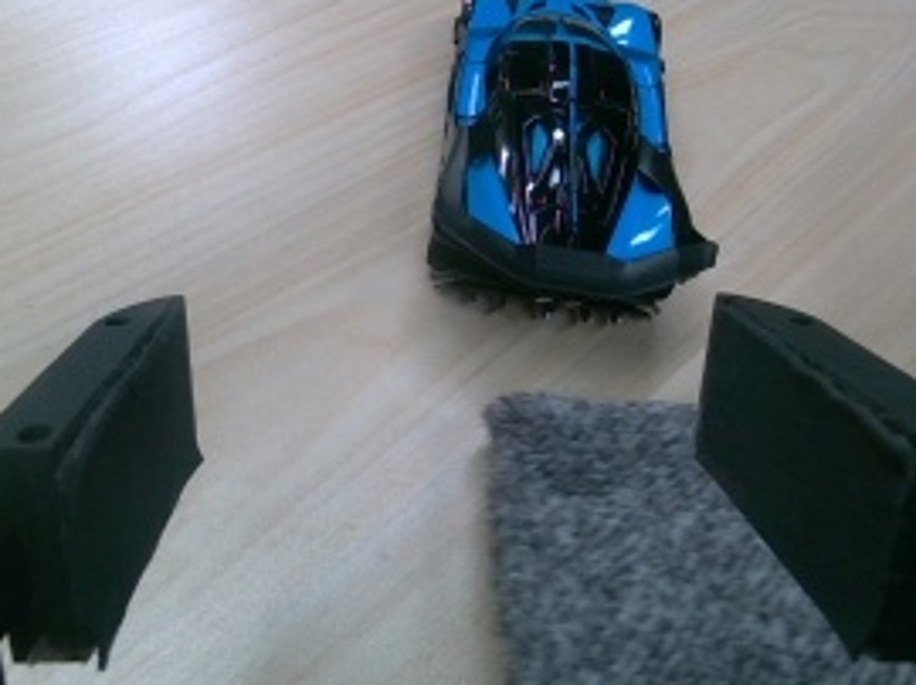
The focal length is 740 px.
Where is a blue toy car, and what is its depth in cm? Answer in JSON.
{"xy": [564, 232], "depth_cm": 18.4}
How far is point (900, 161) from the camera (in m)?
0.246
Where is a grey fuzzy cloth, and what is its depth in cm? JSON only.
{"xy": [656, 608], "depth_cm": 15.4}
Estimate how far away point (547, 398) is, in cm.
18.3
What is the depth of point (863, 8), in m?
0.299
